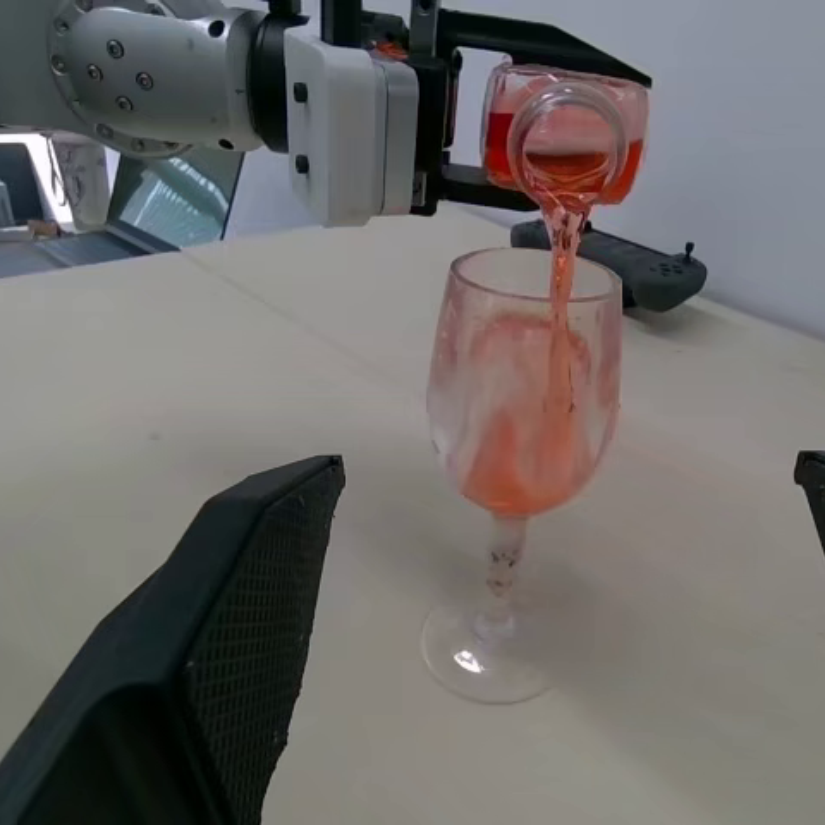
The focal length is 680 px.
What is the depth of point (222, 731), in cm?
6.3
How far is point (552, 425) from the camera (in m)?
0.22
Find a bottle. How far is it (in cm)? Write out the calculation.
Position in the image: (564, 133)
Edge pixels: (483, 124), (642, 150)
Apparent size = sqrt((642 - 483)**2 + (150 - 124)**2) = 161 px
Real size ~ 5.4 cm
Depth = focal length * real size / apparent size = 680 * 5.4 / 161 = 22.8 cm
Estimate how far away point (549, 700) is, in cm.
27.4
